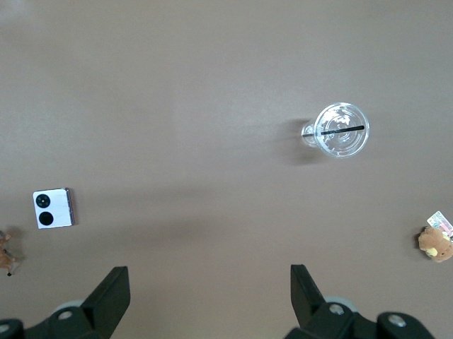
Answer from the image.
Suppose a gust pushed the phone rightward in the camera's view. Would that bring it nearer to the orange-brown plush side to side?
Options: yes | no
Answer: yes
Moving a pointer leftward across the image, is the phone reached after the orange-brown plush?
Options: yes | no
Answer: yes
